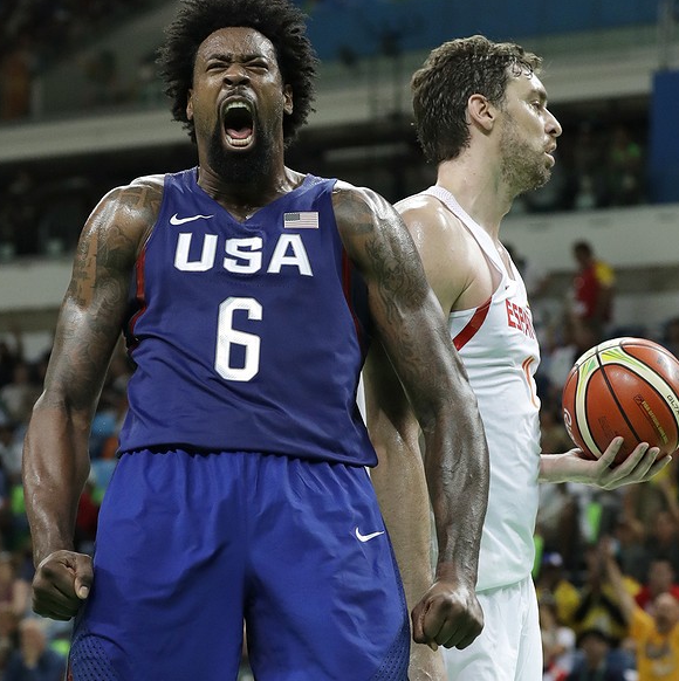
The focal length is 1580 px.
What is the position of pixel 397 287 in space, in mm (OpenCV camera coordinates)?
(113, -104, 3093)

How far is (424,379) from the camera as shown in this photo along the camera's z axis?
3068 millimetres

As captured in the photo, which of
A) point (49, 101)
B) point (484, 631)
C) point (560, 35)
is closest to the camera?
point (484, 631)

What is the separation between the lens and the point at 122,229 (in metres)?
3.08

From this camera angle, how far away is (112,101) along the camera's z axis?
18949 mm

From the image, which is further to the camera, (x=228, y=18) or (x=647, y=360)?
(x=647, y=360)

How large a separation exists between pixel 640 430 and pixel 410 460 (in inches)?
34.4

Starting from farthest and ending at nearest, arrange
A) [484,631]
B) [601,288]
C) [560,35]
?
[560,35], [601,288], [484,631]

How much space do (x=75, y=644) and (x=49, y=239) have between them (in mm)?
15756

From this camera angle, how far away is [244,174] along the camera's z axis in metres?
3.11

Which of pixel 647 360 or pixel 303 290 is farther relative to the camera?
pixel 647 360

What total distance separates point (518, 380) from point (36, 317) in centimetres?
1482

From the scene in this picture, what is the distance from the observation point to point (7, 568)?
12.0 meters

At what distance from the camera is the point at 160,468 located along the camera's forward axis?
2.90m

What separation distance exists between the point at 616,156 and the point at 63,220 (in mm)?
6554

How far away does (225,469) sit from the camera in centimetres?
287

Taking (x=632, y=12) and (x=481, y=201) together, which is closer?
(x=481, y=201)

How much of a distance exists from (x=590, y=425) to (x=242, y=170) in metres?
1.49

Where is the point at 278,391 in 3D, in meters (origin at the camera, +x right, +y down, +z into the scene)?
(-0.11, 0.09, 2.93)

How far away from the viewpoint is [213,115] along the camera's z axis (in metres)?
3.10

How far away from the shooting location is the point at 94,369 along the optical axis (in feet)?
10.0

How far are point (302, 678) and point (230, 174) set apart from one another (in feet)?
3.23

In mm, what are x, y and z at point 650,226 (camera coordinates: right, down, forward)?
(2958, -1086, 15023)
